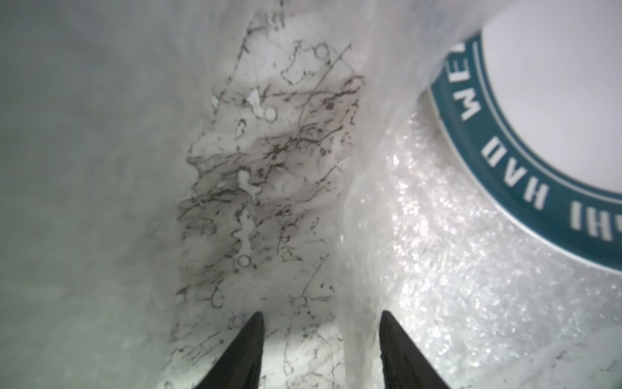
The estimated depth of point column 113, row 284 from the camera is 3.2 inches.
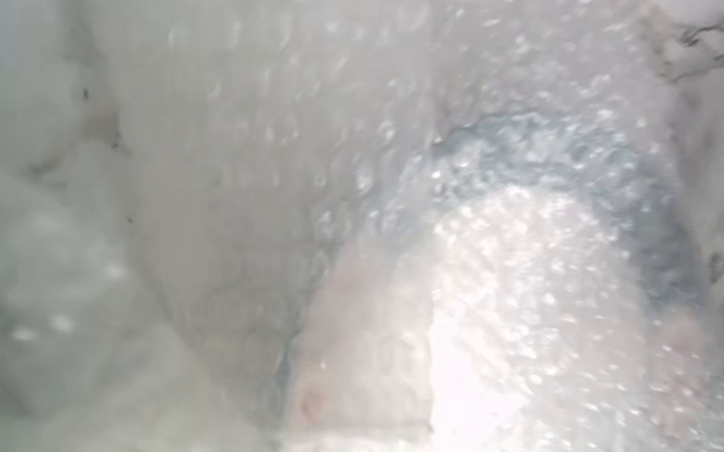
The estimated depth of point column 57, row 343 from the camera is 4.6 inches.
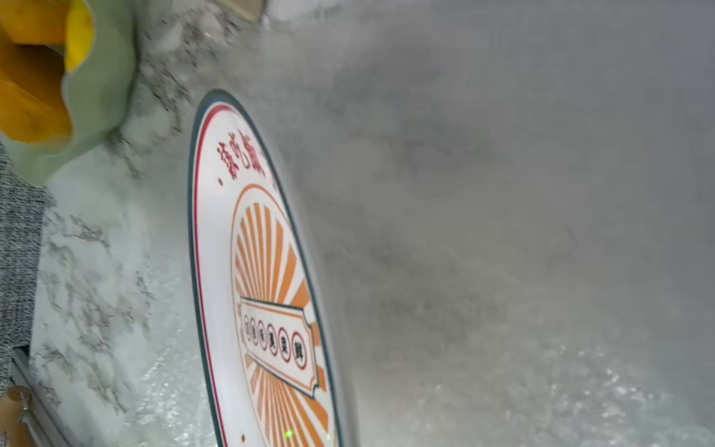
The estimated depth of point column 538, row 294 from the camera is 7.0 inches.
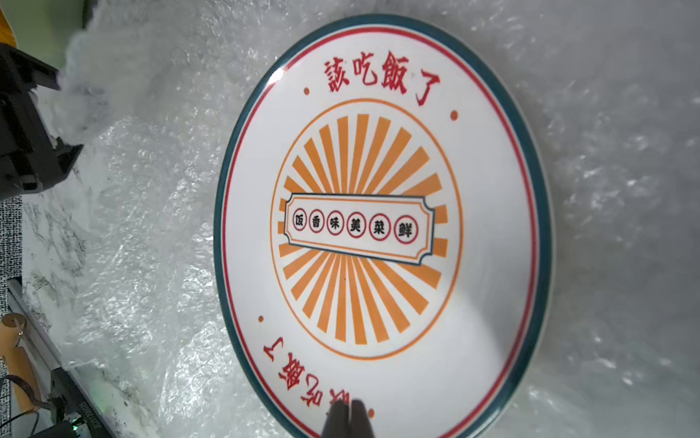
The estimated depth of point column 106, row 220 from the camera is 13.2 inches.
